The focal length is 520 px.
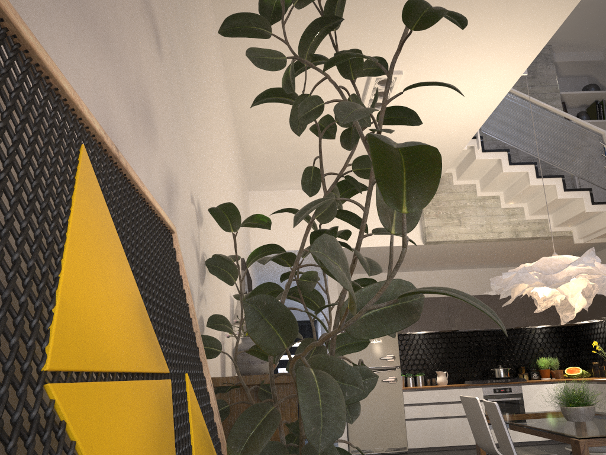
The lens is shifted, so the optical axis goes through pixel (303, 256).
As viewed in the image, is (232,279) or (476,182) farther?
(476,182)

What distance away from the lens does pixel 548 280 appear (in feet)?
12.6

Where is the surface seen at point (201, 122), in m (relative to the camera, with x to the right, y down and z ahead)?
(-0.52, -0.68, 2.68)

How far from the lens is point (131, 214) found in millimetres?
1032

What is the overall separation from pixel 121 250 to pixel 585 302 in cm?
409

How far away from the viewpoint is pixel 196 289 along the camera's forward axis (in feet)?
7.55

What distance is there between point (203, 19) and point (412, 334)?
650 centimetres

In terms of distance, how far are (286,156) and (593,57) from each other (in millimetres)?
4972

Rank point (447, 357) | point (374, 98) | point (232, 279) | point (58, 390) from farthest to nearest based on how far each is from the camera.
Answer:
point (447, 357) > point (232, 279) > point (374, 98) > point (58, 390)

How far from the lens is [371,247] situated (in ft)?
22.5

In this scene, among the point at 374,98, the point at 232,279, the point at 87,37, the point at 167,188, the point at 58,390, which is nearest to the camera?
the point at 58,390

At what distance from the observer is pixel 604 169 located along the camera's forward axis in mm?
5976

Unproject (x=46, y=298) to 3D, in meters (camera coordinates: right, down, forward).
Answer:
(-0.26, 0.04, 0.52)

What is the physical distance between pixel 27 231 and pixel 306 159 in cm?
557

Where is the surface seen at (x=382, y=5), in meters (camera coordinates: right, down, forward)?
(0.53, -1.68, 3.52)

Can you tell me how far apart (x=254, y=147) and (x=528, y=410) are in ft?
18.0

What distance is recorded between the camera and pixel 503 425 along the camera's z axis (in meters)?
3.42

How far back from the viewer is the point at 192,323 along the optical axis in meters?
1.42

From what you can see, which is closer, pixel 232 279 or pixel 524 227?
pixel 232 279

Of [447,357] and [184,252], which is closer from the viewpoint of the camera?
[184,252]

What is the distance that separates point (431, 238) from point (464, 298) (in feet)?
19.3

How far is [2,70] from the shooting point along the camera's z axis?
0.57 meters

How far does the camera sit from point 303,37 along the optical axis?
79.5 inches
